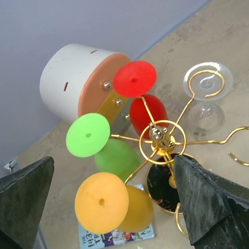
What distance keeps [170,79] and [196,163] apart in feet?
1.00

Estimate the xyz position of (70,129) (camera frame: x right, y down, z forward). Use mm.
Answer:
(-88, 8, 329)

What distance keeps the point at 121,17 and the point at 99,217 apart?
0.62 metres

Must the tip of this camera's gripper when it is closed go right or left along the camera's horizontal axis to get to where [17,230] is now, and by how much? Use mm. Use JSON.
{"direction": "left", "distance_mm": 43}

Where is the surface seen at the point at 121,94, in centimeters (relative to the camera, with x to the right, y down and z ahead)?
(-0.5, -4.8, 32.9)

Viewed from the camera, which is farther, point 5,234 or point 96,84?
point 96,84

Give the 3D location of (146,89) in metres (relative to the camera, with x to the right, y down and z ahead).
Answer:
(0.034, -0.055, 0.320)

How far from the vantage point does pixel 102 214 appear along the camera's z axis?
25.3 centimetres

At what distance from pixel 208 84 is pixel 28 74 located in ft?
1.72

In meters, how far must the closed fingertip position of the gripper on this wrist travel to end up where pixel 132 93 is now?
0.19

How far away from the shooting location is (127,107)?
596 millimetres

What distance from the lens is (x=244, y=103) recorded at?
573mm

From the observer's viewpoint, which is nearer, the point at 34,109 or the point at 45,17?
the point at 45,17

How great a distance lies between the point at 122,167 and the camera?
37.8 centimetres

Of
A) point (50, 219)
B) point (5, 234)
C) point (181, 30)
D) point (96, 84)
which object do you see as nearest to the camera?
point (5, 234)

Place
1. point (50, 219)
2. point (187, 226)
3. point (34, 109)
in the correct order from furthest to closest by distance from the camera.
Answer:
point (34, 109) > point (50, 219) > point (187, 226)

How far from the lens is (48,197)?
632 millimetres

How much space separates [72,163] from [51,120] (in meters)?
0.20

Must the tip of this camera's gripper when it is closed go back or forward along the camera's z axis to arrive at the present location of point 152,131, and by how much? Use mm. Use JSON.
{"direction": "forward", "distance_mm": 106}

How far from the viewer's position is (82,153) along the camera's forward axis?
11.76 inches

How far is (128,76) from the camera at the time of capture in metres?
0.34

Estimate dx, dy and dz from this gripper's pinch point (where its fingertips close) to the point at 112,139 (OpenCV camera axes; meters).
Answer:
(-0.014, 0.003, 0.237)

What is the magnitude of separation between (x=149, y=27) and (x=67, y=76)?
43.3cm

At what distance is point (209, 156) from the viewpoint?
539 millimetres

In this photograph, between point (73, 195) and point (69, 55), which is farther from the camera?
point (73, 195)

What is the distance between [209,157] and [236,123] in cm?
12.6

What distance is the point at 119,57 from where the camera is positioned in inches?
19.44
